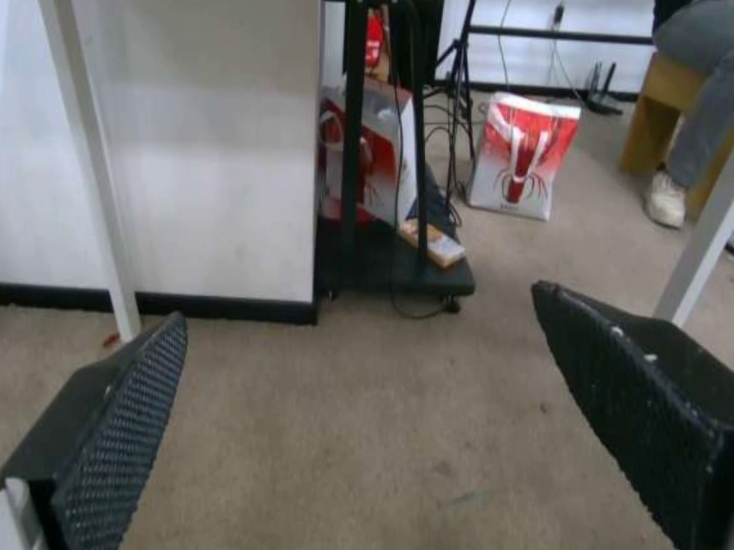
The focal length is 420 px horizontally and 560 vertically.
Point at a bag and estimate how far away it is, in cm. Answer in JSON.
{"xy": [526, 140], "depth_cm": 143.0}
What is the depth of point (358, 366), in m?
0.967
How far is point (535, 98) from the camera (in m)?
2.863
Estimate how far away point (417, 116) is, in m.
0.971
